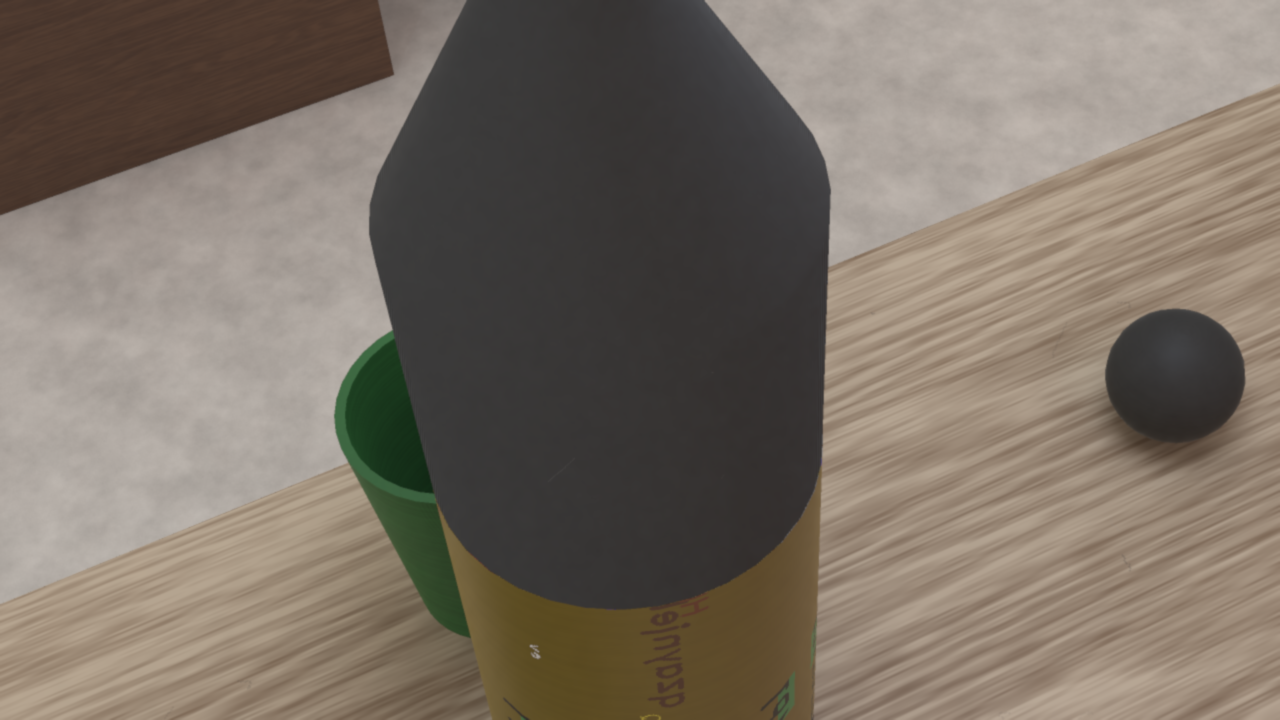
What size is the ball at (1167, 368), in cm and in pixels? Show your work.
Real size ≈ 4.2 cm
Edge pixels: (1126, 327), (1223, 424)
Size in the image = √((1223 − 1126)² + (424 − 327)²) = 137 px
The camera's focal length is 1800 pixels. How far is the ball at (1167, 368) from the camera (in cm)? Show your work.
Distance = focal length × real size ÷ size in the image = 1800 × 4.2 ÷ 137 = 55.2 cm
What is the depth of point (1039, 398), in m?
0.596
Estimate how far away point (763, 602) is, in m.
0.394
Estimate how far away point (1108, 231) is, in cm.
64.1
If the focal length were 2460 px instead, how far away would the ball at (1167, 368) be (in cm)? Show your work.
Distance = focal length × real size ÷ size in the image = 2460 × 4.2 ÷ 137 = 75.4 cm
